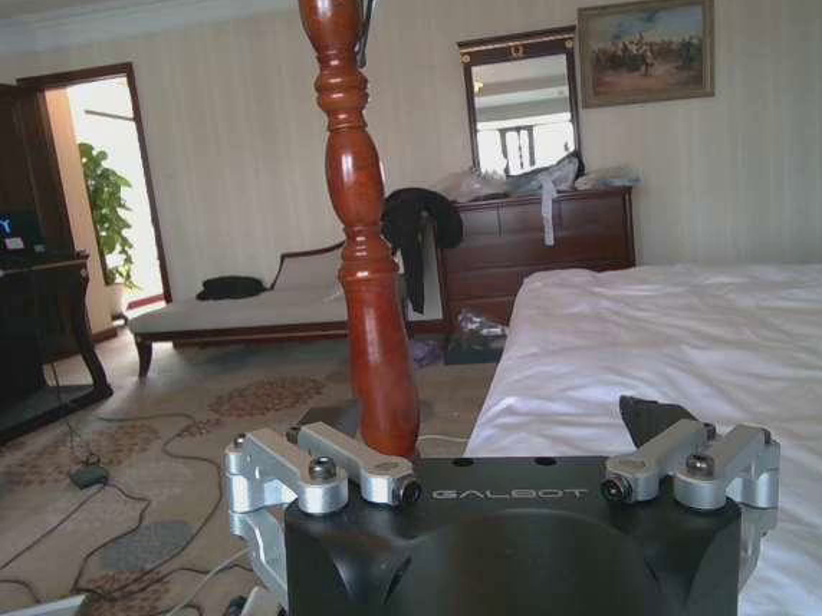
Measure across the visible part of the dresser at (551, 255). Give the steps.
True span ~ 114.8 cm
Edges: (438, 269), (632, 246)
Span in the image = sqrt((632 - 438)**2 + (269 - 246)**2) = 195 px
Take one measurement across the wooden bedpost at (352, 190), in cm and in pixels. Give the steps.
True span ~ 7.1 cm
Edges: (331, 194), (382, 187)
Span in the image = sqrt((382 - 331)**2 + (194 - 187)**2) = 51 px
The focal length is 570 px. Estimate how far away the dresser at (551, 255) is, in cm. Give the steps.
Depth = focal length * true span / span in the image = 570 * 114.8 / 195 = 335.6 cm
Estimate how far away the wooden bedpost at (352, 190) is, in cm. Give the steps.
Depth = focal length * true span / span in the image = 570 * 7.1 / 51 = 79.4 cm
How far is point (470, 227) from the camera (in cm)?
338.3
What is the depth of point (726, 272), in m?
1.66
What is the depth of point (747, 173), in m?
3.56
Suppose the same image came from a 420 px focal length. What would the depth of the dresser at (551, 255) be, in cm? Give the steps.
Depth = focal length * true span / span in the image = 420 * 114.8 / 195 = 247.3 cm
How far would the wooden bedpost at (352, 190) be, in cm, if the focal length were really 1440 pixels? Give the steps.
Depth = focal length * true span / span in the image = 1440 * 7.1 / 51 = 200.5 cm
